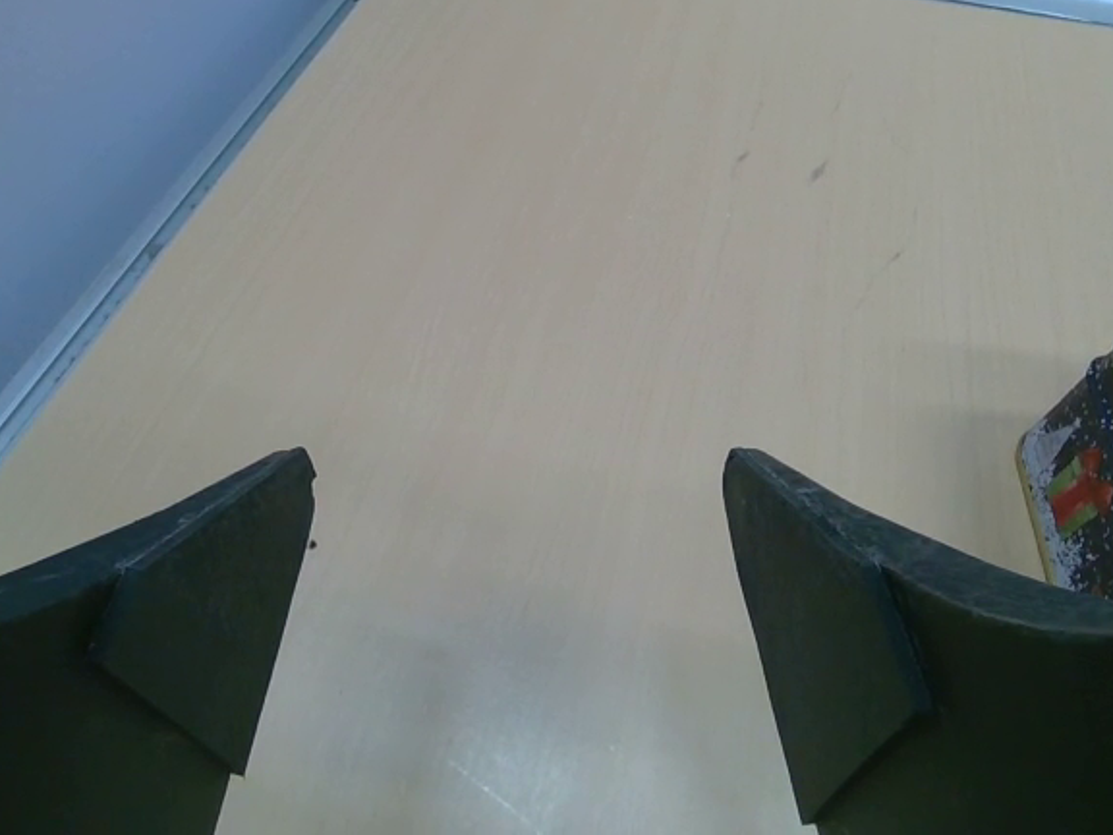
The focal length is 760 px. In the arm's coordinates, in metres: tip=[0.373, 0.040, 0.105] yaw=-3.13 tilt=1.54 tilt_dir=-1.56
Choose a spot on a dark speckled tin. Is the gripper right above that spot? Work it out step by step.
Dark speckled tin: pixel (1086, 459)
Where the gripper would land: (531, 625)
Error right in the image ~ 0.160 m
Error up in the image ~ 0.034 m
Image right, in the arm's axes = (cos(yaw), sin(yaw)) = (cos(-3.13), sin(-3.13)) = (-1.000, -0.012)
Image up, in the arm's axes = (-sin(yaw), cos(yaw)) = (0.012, -1.000)
Move = error right * image right + error up * image up = 0.160 * (-1.000, -0.012) + 0.034 * (0.012, -1.000) = (-0.160, -0.036) m
Goal = tip + move = (0.373, 0.040) + (-0.160, -0.036) = (0.213, 0.004) m
Length of the move = sqrt((-0.160)**2 + (-0.036)**2) = 0.164 m
Lined up (within 0.02 m)? 0.164 >= 0.02, so no
